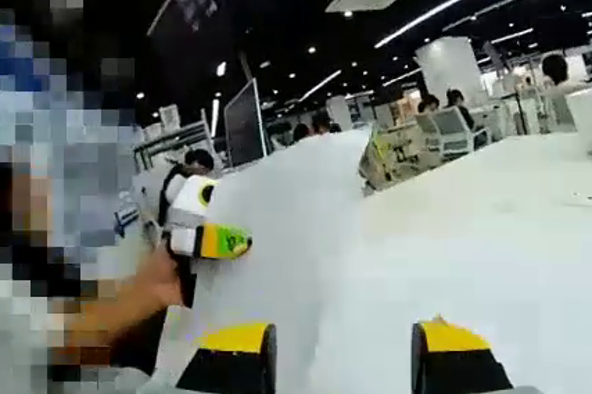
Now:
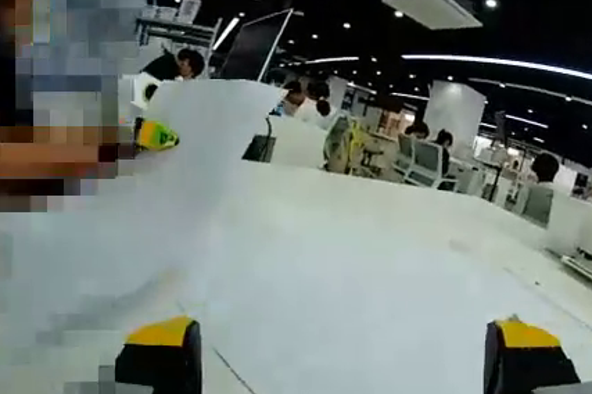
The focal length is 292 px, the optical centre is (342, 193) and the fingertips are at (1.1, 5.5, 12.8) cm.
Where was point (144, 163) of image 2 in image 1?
[222, 276]
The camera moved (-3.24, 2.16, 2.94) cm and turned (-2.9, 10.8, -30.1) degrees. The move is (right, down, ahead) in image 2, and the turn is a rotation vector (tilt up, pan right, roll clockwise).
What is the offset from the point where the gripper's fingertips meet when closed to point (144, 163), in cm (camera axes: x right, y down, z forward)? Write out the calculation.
Match in image 1: (222, 276)
Lens distortion: too large to triangulate
Depth by eye ≈ 23.9 cm
Right of the camera ≈ -19.6 cm
Down from the camera ≈ -3.1 cm
Offset = (right, down, depth) − fingertips = (-19.6, -3.1, 23.9) − (1.1, 5.5, 12.8) = (-20.7, -8.6, 11.1) cm
Would the fingertips close on that exact spot? no
